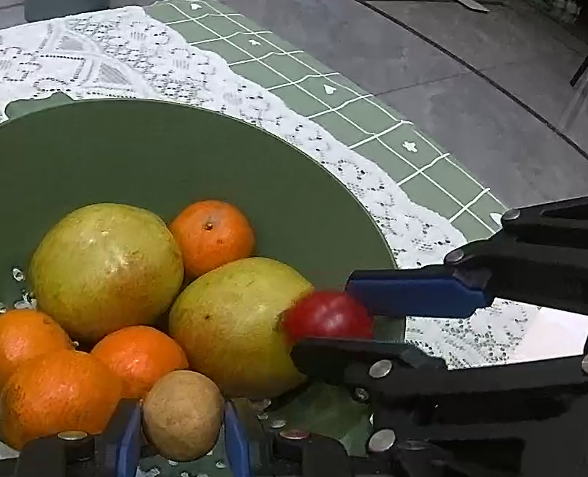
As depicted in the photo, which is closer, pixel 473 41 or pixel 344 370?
pixel 344 370

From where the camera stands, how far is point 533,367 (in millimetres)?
124

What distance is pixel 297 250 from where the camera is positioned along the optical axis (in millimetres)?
269

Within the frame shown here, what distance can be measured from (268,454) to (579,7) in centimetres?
549.9

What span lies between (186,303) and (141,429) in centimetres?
9.1

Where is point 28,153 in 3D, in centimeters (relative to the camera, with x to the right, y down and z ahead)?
(-12.0, -4.1, 22.8)

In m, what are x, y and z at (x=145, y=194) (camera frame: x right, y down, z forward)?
(-0.076, -0.023, 0.275)

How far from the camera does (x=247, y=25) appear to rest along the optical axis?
0.578 metres

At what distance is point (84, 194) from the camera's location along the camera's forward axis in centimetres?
25.9

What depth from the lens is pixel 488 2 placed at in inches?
127.89

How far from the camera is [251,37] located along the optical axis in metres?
0.554

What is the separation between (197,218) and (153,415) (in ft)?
0.438

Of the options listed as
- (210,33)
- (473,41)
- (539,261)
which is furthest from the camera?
(473,41)

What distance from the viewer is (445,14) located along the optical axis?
8.262ft

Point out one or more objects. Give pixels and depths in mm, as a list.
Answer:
- table [333, 88]: 514 mm
- green bowl [157, 147]: 267 mm

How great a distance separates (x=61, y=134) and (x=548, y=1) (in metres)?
5.173

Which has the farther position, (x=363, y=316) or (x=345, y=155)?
(x=345, y=155)

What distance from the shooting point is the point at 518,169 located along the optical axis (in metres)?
1.513
